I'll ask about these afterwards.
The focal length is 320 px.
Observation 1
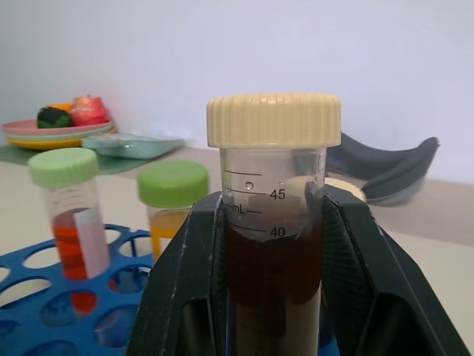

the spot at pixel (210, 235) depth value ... 2.8 in.
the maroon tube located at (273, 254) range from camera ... 3.0 in.
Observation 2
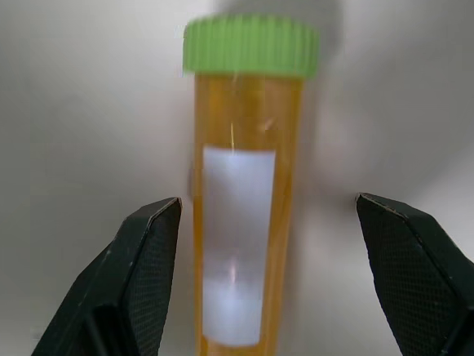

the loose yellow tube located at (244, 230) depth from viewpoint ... 3.2 in.
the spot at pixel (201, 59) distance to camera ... 3.1 in.
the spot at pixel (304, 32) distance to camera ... 3.0 in.
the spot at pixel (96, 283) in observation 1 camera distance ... 7.1 in.
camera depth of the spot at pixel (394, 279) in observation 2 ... 3.0 in.
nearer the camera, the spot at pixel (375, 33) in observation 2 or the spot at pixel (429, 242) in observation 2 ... The spot at pixel (429, 242) in observation 2.
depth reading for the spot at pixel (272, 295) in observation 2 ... 3.6 in.
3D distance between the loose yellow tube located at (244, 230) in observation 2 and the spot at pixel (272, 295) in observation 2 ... 1.0 in.
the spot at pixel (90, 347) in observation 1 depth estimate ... 5.4 in.
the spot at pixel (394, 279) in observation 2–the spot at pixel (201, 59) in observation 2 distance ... 2.7 in.
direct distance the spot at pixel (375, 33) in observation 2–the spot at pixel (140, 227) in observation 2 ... 3.3 in.
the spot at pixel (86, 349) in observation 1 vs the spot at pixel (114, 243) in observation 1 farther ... The spot at pixel (114, 243) in observation 1.
